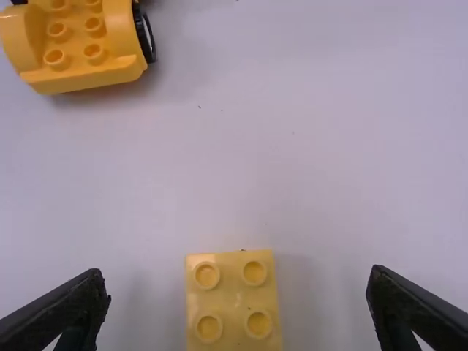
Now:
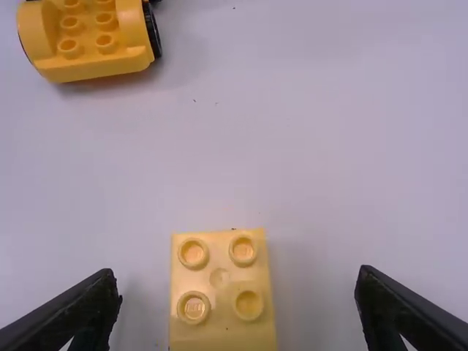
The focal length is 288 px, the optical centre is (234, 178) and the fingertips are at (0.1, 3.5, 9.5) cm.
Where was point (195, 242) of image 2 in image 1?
[208, 265]
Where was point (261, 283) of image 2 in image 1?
[270, 304]
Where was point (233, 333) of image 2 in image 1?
[245, 349]
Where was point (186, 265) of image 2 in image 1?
[200, 287]
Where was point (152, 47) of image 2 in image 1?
[144, 54]
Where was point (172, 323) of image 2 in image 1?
[188, 342]
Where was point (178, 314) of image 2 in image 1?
[194, 333]
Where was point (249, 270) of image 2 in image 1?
[259, 291]
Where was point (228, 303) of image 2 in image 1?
[240, 324]
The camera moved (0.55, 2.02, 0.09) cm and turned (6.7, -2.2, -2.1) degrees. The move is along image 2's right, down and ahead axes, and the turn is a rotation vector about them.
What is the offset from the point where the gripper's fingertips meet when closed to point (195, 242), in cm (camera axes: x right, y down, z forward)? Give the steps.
Same point in image 1: (208, 265)
Lens distortion: small
Without the rotation = (208, 265) rotated by (-6.7, 2.2, 2.1) degrees = (214, 302)
Shift in y = 302 - 242 = 60 px
Pixels from centre = 302 - 178 = 124 px
Depth = (focal length * move down - pixels from centre * move ahead) / shift = (288 * 2.02 - 124 * 0.09) / 60 = (581.76 - 11.16) / 60 = 570.6 / 60 = 9.5 cm
Right of the camera = (x - centre x) * depth / focal length = (195 - 234) * 9.5 / 288 = -1.3 cm
Down from the camera = (y - centre y) * depth / focal length = (242 - 178) * 9.5 / 288 = 2.1 cm
From the fingertips = (right, down, depth) - fingertips = (-1.3, 2.1, 9.5) - (0.1, 3.5, 9.5) = (-1.4, -1.4, 0.0) cm
Between the fingers? maybe
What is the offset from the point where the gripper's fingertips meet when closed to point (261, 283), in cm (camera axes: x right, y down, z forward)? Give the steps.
Same point in image 1: (270, 304)
Lens distortion: small
Without the rotation = (270, 304) rotated by (-6.7, 2.2, 2.1) degrees = (278, 349)
Shift in y = 349 - 283 = 66 px
Pixels from centre = 349 - 178 = 171 px
Depth = (focal length * move down - pixels from centre * move ahead) / shift = (288 * 2.02 - 171 * 0.09) / 66 = (581.76 - 15.39) / 66 = 566.37 / 66 = 8.6 cm
Right of the camera = (x - centre x) * depth / focal length = (261 - 234) * 8.6 / 288 = 0.8 cm
Down from the camera = (y - centre y) * depth / focal length = (283 - 178) * 8.6 / 288 = 3.1 cm
From the fingertips = (right, down, depth) - fingertips = (0.8, 3.1, 8.6) - (0.1, 3.5, 9.5) = (0.7, -0.4, -0.9) cm
Between the fingers? yes
